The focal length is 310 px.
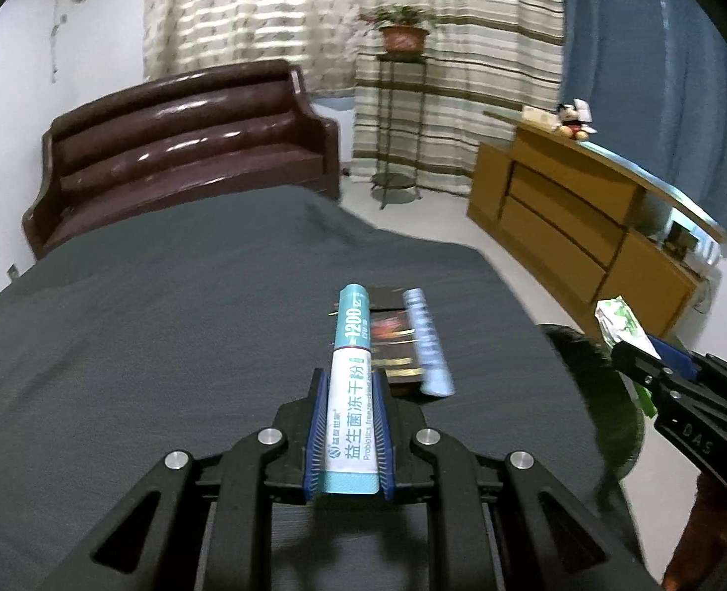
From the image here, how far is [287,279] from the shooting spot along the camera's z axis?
25.9cm

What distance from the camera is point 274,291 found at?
0.247 m

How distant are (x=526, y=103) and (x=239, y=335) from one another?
1968 mm

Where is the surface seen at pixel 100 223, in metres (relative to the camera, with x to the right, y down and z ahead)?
(-1.232, -0.354, 1.009)

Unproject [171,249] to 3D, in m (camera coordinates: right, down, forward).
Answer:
(-0.225, -0.056, 0.306)

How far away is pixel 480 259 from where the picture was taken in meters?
0.300

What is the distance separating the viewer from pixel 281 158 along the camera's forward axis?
58.70 inches

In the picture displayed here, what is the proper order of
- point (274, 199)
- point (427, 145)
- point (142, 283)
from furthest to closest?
point (427, 145) → point (274, 199) → point (142, 283)

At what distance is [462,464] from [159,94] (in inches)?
84.83

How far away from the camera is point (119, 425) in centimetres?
13.8

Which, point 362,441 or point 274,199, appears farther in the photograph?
point 274,199

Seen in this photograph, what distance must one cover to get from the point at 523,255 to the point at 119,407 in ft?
4.891

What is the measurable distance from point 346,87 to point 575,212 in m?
1.677

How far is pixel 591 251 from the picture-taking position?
0.898m

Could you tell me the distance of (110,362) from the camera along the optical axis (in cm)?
17.4

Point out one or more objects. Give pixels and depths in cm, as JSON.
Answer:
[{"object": "probiotic sachet", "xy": [351, 374], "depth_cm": 11.4}]

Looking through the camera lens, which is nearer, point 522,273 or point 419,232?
point 522,273

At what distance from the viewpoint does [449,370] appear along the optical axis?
191mm
